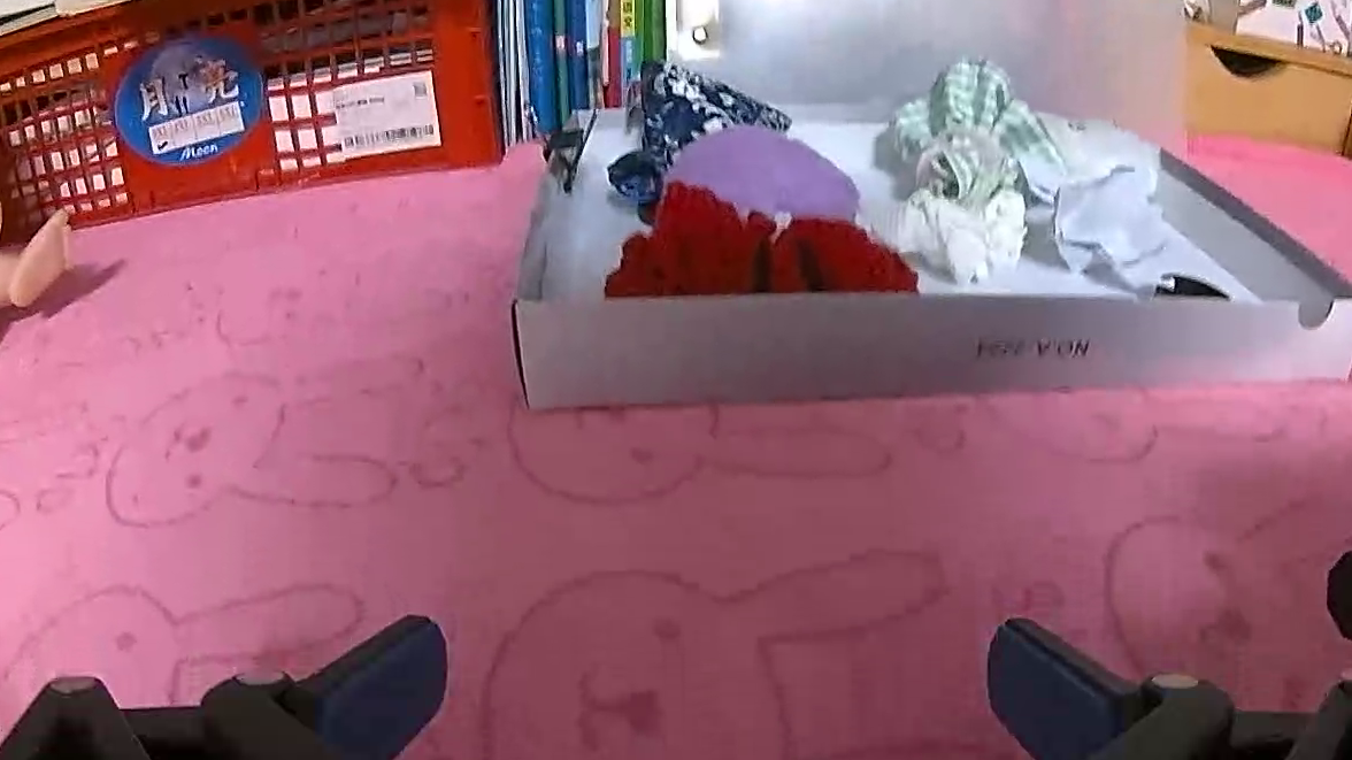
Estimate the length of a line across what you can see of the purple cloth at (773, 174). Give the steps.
Real span ≈ 7.3 cm
Edges: (682, 151), (860, 197)
Span in pixels = √((860 - 682)² + (197 - 151)²) = 184 px
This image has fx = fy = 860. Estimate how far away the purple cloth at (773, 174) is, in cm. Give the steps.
Depth = focal length · real span / span in pixels = 860 · 7.3 / 184 = 34.1 cm
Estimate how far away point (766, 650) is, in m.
0.176
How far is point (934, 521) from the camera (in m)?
0.208
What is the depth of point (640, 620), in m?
0.182
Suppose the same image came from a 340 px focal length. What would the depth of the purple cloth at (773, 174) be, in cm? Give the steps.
Depth = focal length · real span / span in pixels = 340 · 7.3 / 184 = 13.5 cm
